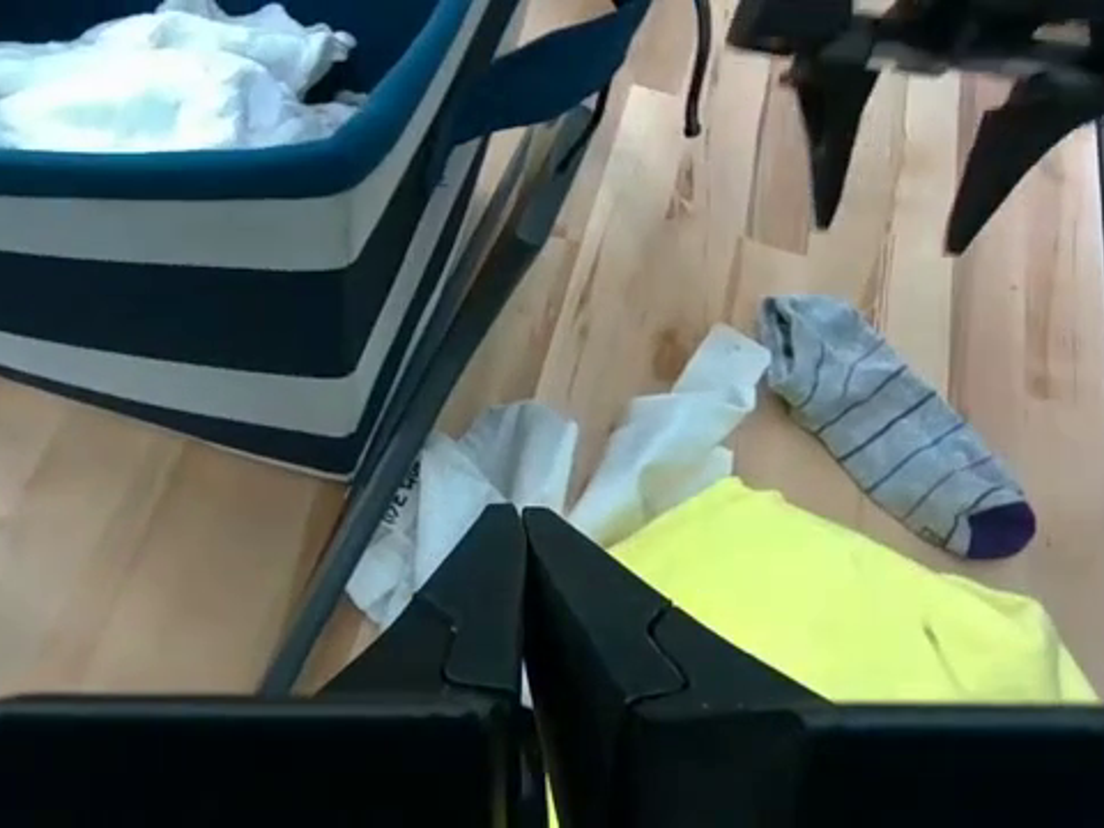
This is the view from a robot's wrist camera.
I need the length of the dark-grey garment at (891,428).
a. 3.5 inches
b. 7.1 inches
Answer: b.
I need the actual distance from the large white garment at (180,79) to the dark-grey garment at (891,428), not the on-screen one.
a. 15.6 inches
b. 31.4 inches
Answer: a.
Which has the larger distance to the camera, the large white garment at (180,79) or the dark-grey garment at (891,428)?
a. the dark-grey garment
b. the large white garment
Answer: a.
